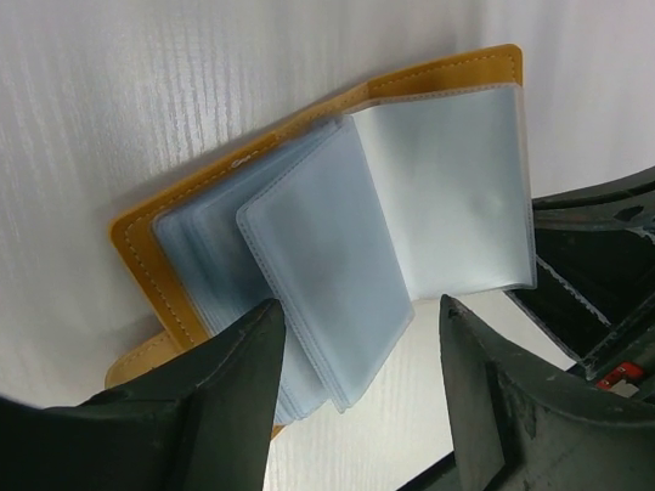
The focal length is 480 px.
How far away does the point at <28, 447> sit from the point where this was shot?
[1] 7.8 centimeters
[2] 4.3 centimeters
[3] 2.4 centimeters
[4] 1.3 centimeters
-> [2] 4.3 centimeters
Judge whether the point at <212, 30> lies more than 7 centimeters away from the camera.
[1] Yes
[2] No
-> [1] Yes
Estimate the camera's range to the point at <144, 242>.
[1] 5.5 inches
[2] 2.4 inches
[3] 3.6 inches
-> [1] 5.5 inches
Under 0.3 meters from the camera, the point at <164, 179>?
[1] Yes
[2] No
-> [1] Yes
